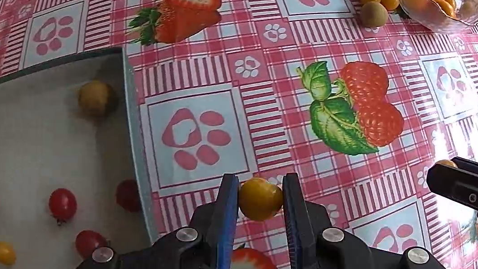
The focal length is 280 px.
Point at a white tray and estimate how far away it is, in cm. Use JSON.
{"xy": [29, 145], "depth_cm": 16.6}
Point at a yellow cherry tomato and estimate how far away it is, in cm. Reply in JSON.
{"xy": [261, 199], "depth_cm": 11.5}
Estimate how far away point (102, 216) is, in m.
0.162
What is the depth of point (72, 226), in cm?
15.5
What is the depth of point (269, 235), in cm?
17.9
